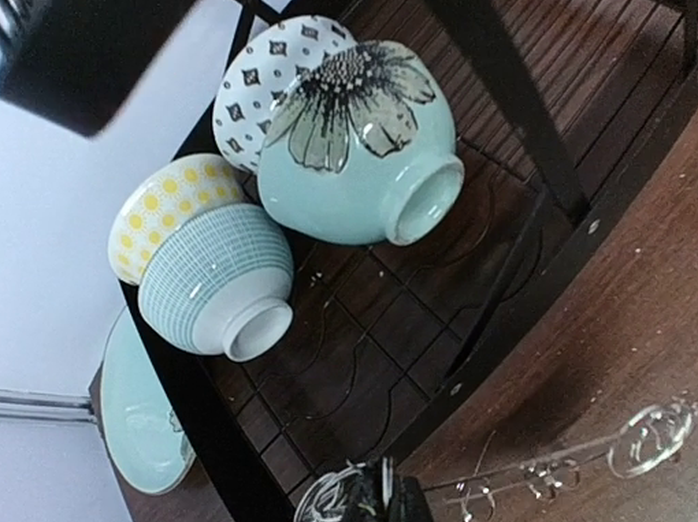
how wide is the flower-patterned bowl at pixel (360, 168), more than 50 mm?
yes
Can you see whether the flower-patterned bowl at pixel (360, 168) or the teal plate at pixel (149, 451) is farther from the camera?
the teal plate
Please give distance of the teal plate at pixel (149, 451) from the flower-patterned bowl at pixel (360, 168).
356 mm
